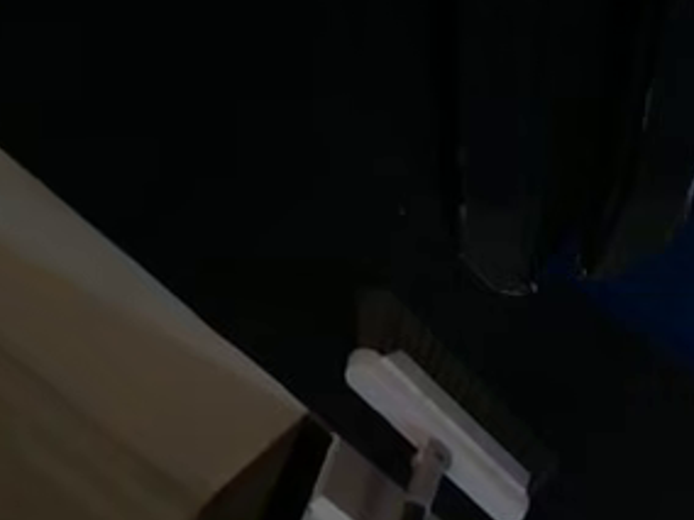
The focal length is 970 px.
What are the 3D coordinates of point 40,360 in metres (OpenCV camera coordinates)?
(-0.291, 0.098, 0.977)

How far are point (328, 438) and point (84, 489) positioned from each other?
10.93 inches

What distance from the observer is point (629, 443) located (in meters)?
0.868

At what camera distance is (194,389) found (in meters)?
0.954

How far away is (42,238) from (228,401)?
220mm

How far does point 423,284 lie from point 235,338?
185 mm

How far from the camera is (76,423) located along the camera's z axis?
0.998 m

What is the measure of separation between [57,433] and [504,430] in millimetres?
450

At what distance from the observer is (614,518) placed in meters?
0.904

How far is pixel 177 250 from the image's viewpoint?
890mm

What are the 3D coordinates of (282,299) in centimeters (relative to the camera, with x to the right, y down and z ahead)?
(-5.6, 3.6, 88.6)

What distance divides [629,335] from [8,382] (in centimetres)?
59.5

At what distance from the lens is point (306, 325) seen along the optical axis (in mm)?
893

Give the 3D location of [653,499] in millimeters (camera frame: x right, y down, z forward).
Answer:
(287, 224, 887)

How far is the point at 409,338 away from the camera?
84.6 centimetres

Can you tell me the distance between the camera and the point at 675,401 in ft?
2.766

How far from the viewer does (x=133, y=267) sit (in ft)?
3.004

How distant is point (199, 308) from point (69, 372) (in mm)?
161
